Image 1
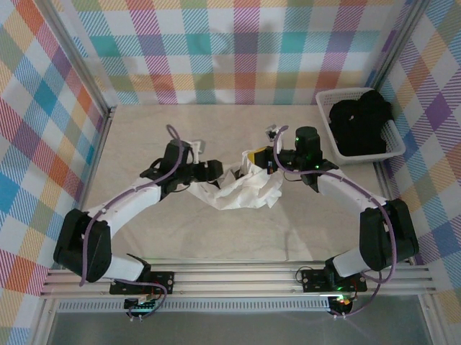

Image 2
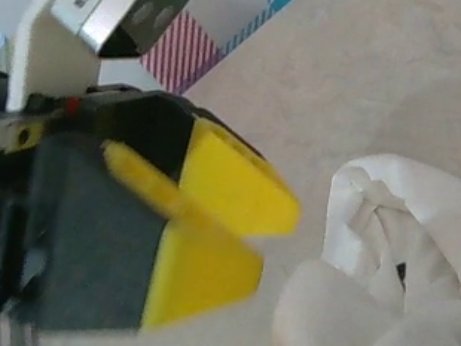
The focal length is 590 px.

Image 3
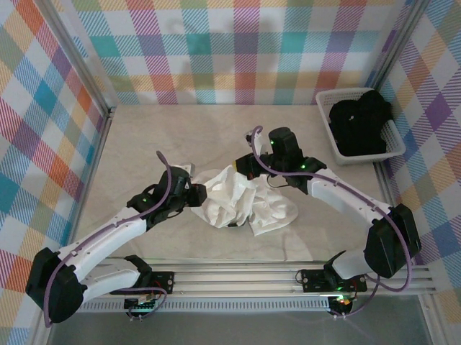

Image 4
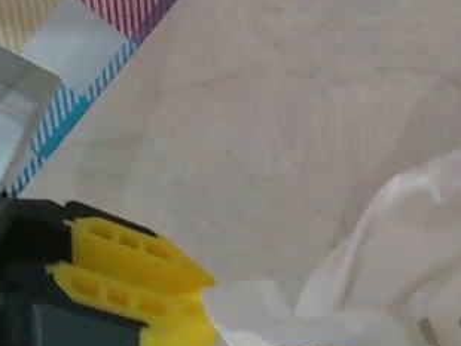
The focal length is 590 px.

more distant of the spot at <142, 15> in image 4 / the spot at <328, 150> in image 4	spot at <142, 15> in image 4
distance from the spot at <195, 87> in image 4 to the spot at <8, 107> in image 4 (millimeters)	378
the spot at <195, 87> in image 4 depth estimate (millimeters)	546
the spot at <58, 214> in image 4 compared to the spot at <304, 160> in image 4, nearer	spot at <58, 214> in image 4
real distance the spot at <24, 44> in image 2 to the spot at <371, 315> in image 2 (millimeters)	158
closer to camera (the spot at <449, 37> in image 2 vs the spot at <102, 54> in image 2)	spot at <102, 54> in image 2
